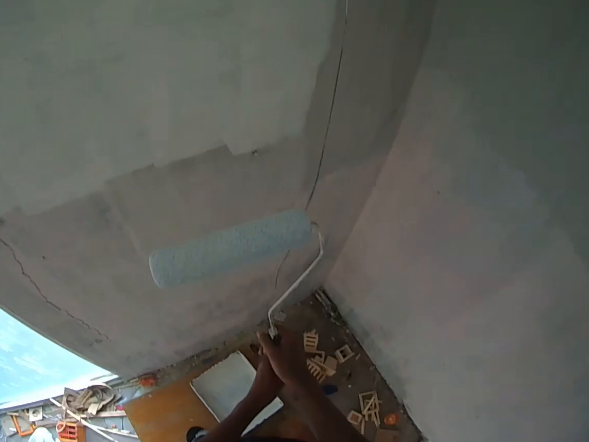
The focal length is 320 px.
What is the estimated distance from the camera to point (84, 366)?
142.3 cm

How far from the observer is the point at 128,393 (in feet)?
5.959

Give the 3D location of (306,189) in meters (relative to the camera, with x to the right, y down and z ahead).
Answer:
(0.046, -0.118, 1.188)

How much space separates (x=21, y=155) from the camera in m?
0.420

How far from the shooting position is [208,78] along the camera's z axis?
58.8cm

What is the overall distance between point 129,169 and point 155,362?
1.722m

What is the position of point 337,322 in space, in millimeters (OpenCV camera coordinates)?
(382, 831, 2506)

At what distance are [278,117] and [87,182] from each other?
20.33 inches

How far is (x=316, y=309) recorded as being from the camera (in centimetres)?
255.0

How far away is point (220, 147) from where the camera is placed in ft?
2.513

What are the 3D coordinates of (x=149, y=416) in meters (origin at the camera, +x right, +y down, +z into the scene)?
(-0.592, 0.931, 1.146)

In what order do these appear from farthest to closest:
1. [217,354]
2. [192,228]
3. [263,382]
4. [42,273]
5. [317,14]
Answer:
1. [217,354]
2. [192,228]
3. [42,273]
4. [317,14]
5. [263,382]

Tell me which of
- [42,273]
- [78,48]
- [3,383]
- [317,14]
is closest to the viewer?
[78,48]

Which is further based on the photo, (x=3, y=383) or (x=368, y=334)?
(x=368, y=334)

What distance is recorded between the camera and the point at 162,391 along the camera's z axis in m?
1.239

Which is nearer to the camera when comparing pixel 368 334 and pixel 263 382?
pixel 263 382

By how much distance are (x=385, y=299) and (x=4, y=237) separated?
1.908 meters

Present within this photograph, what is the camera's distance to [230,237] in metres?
0.422

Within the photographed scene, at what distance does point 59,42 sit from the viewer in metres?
0.330

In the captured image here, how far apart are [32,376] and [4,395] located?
479 millimetres

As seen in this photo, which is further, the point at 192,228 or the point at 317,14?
the point at 192,228

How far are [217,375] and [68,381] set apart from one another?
1.174m

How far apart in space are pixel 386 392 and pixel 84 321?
7.328 ft
